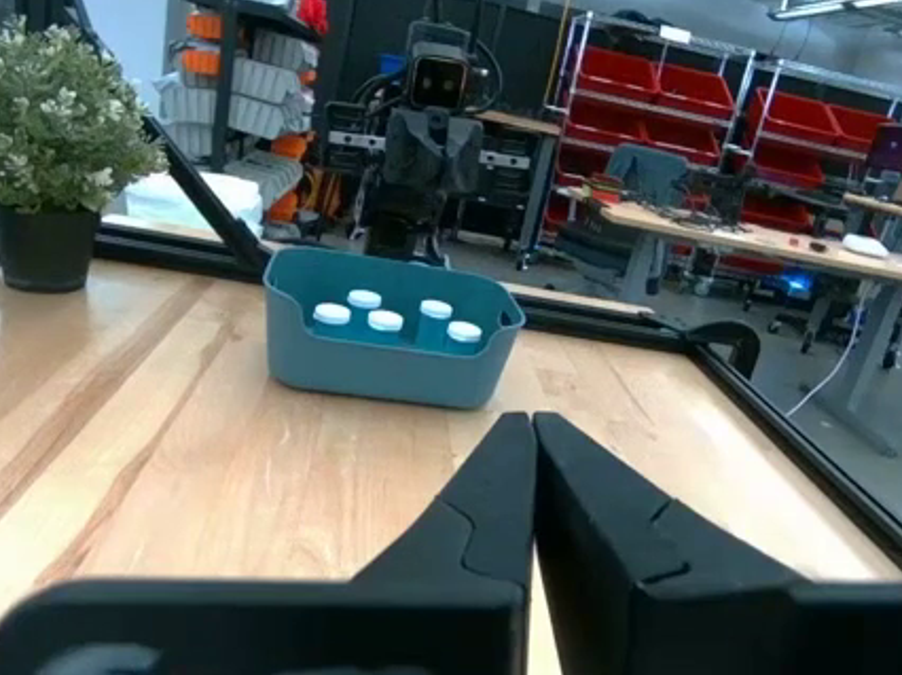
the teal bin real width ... 18.5 cm.
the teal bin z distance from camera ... 50.8 cm.
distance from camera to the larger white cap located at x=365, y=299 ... 55.8 cm.
